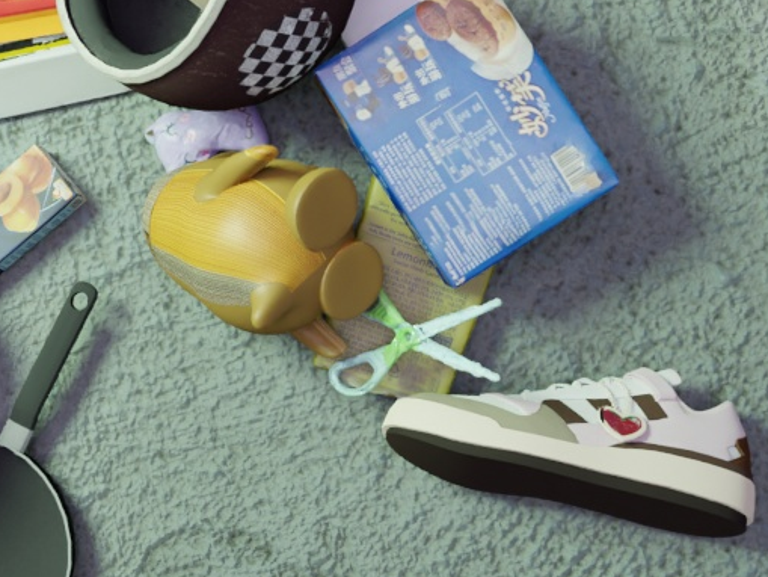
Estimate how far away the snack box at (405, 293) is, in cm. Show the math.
Edges: (391, 200), (343, 381)
True size: about 15.7 cm
Size in the image = sqrt((391 - 343)^2 + (381 - 200)^2) = 187 px
Focal length: about 1380 px
Depth = focal length * true size / size in the image = 1380 * 15.7 / 187 = 115.9 cm
